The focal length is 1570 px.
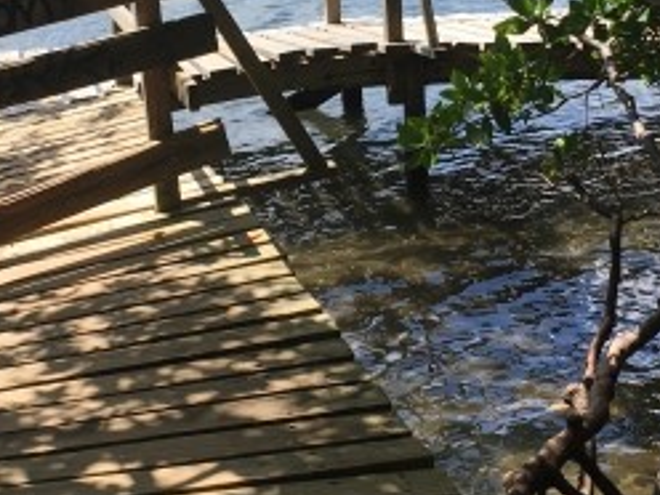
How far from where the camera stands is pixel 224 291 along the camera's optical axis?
280 inches

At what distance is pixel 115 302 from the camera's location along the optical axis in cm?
714

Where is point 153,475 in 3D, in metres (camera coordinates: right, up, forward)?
(-0.60, -0.77, 5.39)

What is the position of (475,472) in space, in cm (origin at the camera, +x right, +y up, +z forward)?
(73, -113, 810)

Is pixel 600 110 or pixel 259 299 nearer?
pixel 259 299

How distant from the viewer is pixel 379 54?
12309 millimetres

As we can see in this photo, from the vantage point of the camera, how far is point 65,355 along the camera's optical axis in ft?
21.5

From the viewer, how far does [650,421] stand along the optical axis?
852 centimetres

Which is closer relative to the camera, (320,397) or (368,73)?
(320,397)

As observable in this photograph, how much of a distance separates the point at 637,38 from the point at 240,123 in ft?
35.4

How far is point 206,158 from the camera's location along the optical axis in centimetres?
809

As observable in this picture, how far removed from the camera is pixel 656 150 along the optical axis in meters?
5.82

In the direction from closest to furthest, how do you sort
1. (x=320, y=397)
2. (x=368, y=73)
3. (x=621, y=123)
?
(x=320, y=397), (x=368, y=73), (x=621, y=123)

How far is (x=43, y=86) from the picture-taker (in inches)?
299

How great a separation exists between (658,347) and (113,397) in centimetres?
447

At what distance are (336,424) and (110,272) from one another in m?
2.24

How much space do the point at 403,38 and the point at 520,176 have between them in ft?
5.64

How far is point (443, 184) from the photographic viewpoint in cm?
1320

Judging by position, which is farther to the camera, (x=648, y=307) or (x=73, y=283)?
(x=648, y=307)

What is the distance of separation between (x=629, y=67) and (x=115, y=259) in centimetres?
273

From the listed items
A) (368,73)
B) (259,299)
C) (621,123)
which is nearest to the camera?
(259,299)

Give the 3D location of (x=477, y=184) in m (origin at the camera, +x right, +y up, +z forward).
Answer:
(1.23, 0.53, 13.12)

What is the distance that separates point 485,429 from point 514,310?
1.90 meters
